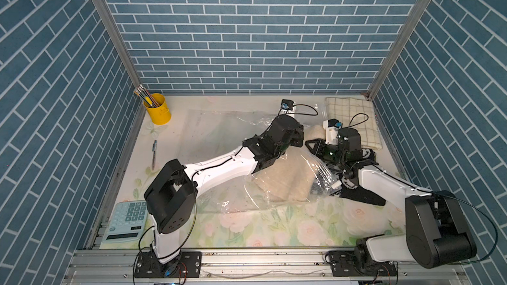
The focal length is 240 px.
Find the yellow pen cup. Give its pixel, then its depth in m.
(160, 114), 1.054 m
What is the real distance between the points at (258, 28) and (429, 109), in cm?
71.1
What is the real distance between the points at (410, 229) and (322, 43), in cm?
78.6
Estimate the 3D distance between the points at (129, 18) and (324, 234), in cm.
109.1
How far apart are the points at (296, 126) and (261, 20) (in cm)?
53.0
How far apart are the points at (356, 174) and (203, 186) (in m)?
0.422
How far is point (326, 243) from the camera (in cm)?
79.4
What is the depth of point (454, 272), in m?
0.746
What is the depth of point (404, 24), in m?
0.977
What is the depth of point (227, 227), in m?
0.826
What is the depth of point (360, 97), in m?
1.244
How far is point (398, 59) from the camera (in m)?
1.062
